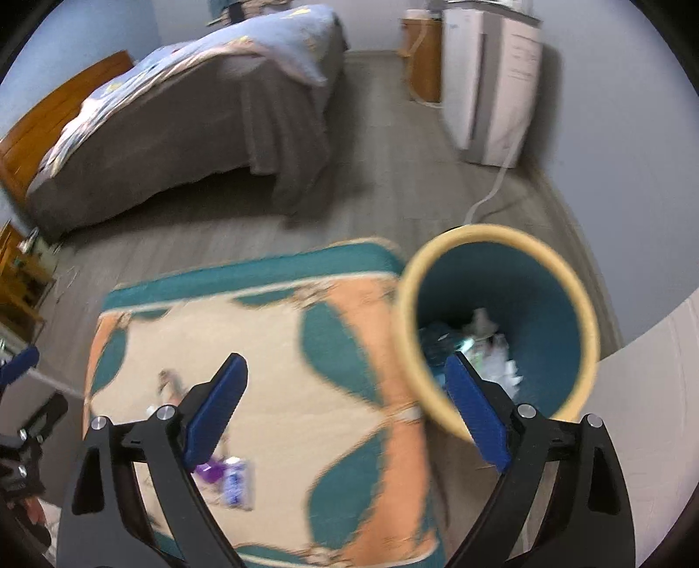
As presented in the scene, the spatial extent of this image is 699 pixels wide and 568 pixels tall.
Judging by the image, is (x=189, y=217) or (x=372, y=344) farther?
(x=189, y=217)

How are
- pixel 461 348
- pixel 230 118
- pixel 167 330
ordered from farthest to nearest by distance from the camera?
pixel 230 118 → pixel 461 348 → pixel 167 330

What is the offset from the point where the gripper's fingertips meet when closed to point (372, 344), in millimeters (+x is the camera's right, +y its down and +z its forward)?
(26, 24, 143)

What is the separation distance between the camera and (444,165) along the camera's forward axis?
81.3 centimetres

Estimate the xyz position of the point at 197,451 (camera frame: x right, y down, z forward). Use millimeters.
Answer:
(-43, 48, 58)

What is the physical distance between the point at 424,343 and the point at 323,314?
19.7 cm

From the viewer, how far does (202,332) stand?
1.012 ft

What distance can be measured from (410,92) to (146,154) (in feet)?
4.341

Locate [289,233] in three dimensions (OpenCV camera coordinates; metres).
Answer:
(-0.153, -0.141, 0.704)

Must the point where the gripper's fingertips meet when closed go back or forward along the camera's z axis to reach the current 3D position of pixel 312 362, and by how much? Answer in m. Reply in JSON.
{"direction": "forward", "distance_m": 0.143}

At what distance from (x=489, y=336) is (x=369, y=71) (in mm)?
2171

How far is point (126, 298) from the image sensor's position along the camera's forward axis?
345 mm

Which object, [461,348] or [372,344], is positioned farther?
[461,348]

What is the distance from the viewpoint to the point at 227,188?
0.868 meters

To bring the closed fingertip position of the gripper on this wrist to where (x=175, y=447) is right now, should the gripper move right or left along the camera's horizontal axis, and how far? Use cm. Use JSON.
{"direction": "left", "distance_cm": 4.7}

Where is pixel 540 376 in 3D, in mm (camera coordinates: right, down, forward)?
(280, 131, 297)

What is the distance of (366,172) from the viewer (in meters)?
0.818

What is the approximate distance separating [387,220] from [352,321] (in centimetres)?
46.9

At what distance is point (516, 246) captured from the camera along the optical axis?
0.967 feet

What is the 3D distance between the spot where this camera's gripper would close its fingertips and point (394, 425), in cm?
14.2

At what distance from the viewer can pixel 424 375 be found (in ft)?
0.718

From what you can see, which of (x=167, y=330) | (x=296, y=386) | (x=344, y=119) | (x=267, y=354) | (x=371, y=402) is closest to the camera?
(x=371, y=402)

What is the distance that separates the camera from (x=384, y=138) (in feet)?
3.087

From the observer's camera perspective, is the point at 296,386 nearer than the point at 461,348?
Yes

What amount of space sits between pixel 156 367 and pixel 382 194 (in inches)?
27.66

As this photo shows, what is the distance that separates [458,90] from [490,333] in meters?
0.818

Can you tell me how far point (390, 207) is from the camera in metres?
0.719
